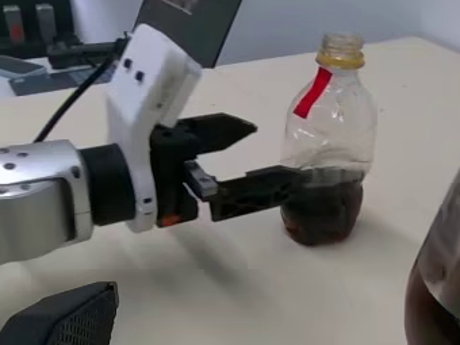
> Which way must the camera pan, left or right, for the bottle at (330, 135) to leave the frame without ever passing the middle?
left
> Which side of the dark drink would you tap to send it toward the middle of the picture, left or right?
right
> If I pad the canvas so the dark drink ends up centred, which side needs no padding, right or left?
left
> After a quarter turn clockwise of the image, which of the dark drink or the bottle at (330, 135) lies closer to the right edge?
the bottle
